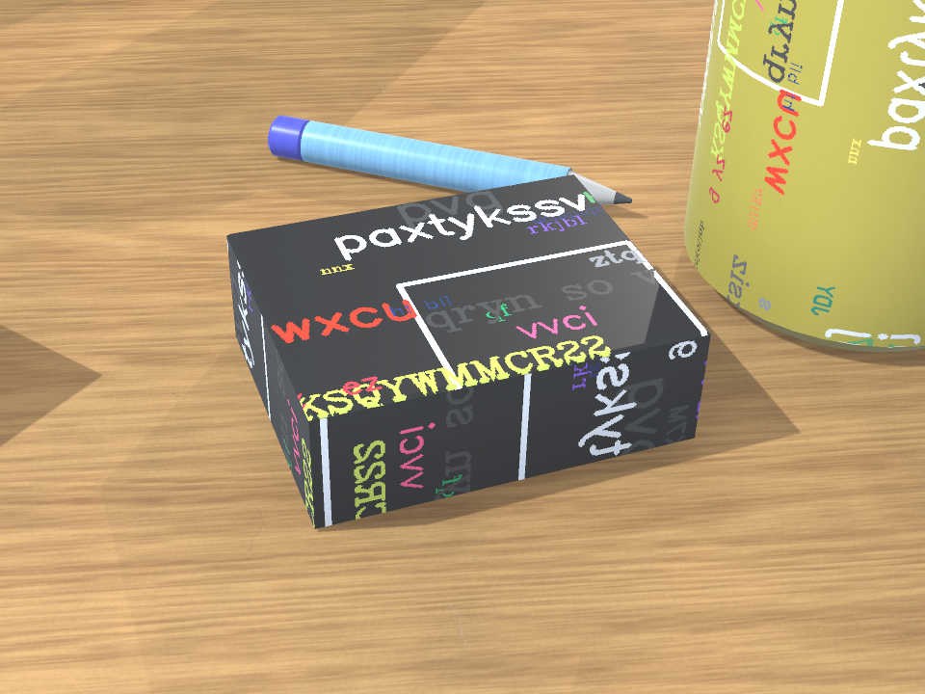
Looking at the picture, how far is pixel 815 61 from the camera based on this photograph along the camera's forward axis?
0.959 feet

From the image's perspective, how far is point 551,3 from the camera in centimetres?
49.3

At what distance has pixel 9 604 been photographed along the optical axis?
0.26 m

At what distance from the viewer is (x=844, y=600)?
0.27 m

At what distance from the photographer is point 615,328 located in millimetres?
289

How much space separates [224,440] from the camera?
30.3cm

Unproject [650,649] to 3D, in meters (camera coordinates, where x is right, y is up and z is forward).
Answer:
(0.035, -0.056, 0.259)

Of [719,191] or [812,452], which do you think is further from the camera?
[719,191]

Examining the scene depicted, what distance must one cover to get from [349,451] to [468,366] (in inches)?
1.13

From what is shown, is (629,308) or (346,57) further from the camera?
(346,57)

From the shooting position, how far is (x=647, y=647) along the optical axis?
259 millimetres

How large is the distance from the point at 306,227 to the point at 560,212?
0.06 metres

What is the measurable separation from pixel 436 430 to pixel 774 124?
4.02 inches

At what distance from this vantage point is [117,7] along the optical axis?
48.2 cm

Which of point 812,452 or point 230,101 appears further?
point 230,101

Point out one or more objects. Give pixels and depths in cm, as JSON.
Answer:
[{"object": "box", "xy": [461, 345], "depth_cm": 28.3}]

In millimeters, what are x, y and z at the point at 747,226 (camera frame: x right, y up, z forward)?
(66, 28, 325)
